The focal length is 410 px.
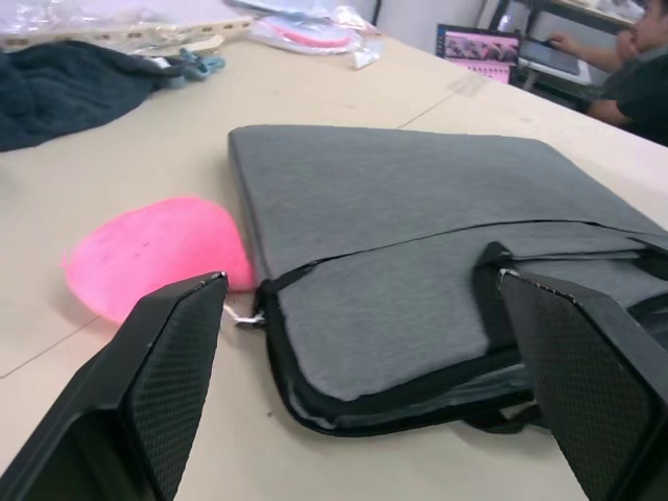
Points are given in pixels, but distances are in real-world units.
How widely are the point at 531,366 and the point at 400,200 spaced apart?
22.5 centimetres

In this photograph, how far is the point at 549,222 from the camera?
1.057 ft

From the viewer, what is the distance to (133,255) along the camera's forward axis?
0.800 ft

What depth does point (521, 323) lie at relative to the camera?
0.095m

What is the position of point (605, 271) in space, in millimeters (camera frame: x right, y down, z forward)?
(186, 15, 276)

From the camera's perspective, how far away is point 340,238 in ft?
0.896

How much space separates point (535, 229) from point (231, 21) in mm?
560

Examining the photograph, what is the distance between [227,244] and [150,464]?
21.1cm

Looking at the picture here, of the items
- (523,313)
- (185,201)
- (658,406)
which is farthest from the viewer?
(185,201)

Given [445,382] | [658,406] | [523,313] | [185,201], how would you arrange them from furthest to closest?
[185,201], [445,382], [523,313], [658,406]

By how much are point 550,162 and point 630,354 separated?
436 millimetres

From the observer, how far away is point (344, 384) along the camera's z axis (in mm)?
208

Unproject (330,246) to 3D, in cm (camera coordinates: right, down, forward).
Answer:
(-0.2, -0.2, 26.8)

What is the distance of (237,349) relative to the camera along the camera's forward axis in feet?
0.812

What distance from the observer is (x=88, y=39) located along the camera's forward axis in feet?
1.446

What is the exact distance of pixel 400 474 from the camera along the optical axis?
20.8cm

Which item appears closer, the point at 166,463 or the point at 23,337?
the point at 166,463

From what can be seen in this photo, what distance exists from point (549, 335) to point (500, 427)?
18.2cm

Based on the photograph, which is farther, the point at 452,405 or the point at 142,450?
the point at 452,405

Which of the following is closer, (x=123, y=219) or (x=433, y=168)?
(x=123, y=219)

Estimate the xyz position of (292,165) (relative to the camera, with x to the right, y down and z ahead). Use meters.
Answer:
(-0.032, -0.067, 0.330)

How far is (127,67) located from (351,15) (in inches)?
20.01

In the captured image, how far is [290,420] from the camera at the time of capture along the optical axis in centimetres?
22.0
